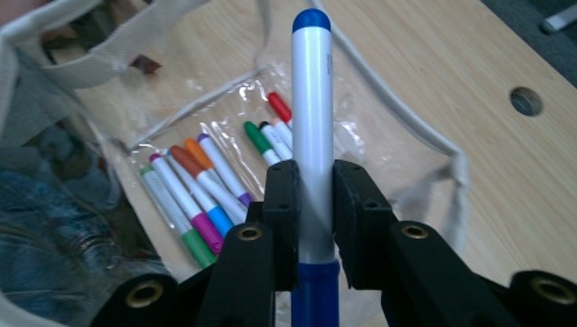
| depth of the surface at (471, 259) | 33.4 centimeters |
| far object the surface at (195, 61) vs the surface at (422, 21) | the surface at (422, 21) |
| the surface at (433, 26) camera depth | 45.2 centimeters |
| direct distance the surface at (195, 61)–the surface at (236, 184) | 18.5 centimeters |
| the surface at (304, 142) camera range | 10.7 centimeters |
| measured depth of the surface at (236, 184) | 32.5 centimeters |
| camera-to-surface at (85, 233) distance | 32.1 centimeters |
